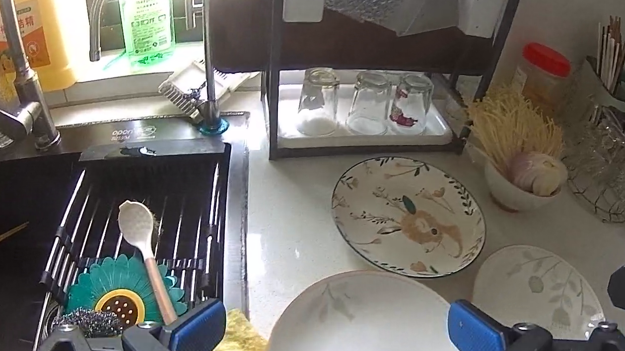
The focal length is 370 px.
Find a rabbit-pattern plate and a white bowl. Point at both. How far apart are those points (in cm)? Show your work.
Rabbit-pattern plate: pixel (408, 216), depth ≈ 44.3 cm
White bowl: pixel (520, 194), depth ≈ 42.5 cm
Gap in the image plane ≈ 14.5 cm
Depth gap = 44.3 − 42.5 = 1.8 cm
Total distance = √(gap in the image plane² + depth gap²) = √(14.5² + 1.8²) = 14.6 cm
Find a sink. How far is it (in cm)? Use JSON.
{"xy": [86, 224], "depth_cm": 45.8}
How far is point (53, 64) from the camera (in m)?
0.440
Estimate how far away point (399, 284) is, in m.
0.350
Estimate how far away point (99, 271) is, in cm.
42.1
